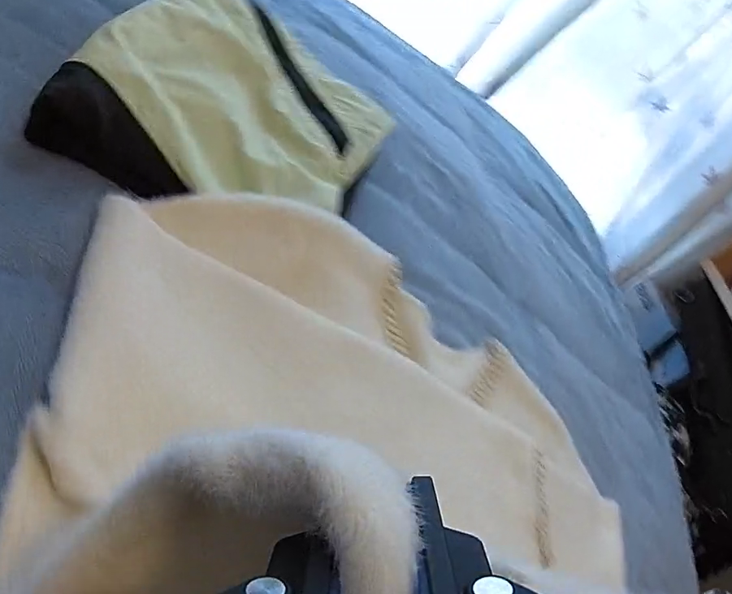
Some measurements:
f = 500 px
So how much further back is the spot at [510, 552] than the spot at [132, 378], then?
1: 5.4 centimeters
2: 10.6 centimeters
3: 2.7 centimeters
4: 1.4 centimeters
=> 2
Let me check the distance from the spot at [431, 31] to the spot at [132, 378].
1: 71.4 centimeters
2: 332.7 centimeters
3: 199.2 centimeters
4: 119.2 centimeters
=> 4
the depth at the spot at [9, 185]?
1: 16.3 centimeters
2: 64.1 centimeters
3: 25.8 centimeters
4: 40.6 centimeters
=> 3
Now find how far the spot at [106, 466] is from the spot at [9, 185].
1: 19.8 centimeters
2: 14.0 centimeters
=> 1
